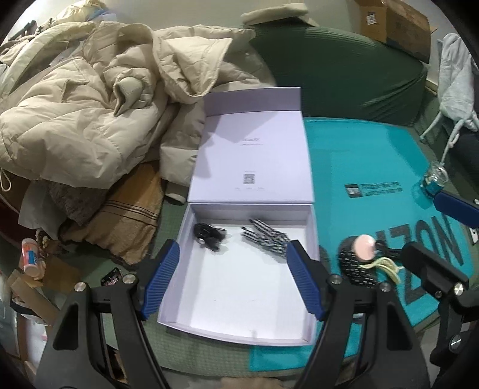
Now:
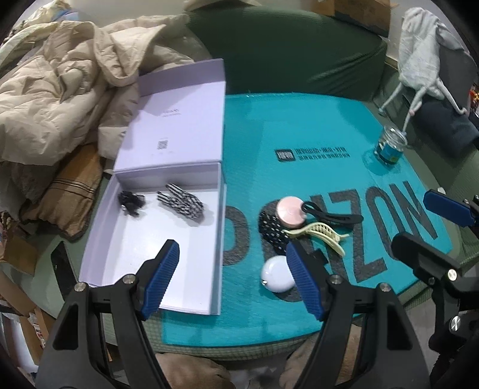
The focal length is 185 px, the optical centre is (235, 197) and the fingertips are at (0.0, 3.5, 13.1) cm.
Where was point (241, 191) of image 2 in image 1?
[321, 227]
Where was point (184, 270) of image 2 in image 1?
[274, 305]
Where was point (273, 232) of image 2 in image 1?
[352, 267]
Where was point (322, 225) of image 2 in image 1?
[386, 260]
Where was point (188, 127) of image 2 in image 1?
[274, 161]
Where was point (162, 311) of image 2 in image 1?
[252, 345]
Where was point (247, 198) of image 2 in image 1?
[327, 234]
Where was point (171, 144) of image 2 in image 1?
[258, 179]
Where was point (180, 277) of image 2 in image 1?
[271, 313]
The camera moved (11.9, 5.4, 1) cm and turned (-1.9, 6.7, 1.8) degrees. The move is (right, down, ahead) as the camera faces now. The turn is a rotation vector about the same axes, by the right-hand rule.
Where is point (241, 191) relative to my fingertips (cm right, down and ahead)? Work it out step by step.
Match in image 1: (321, 227)
Lens distortion: too large to triangulate
Depth by eye ~ 34.9 cm
Right of the camera = (x - centre x) * depth / focal length = (241 - 235) * 34.9 / 185 = 1.1 cm
Down from the camera = (y - centre y) * depth / focal length = (191 - 197) * 34.9 / 185 = -1.1 cm
Offset = (right, down, depth) - fingertips = (1.1, -1.1, 34.9) - (0.0, 3.5, 13.1) = (1.1, -4.6, 21.8) cm
Would the fingertips close on that exact spot? no
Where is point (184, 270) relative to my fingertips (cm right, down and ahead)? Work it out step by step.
Match in image 1: (274, 305)
Lens distortion: too large to triangulate
Depth by eye ~ 26.7 cm
Right of the camera ~ -8.1 cm
Down from the camera ~ 11.5 cm
Offset = (right, down, depth) - fingertips = (-8.1, 11.5, 26.7) - (0.0, 3.5, 13.1) = (-8.1, 8.0, 13.6) cm
Would the fingertips close on that exact spot? no
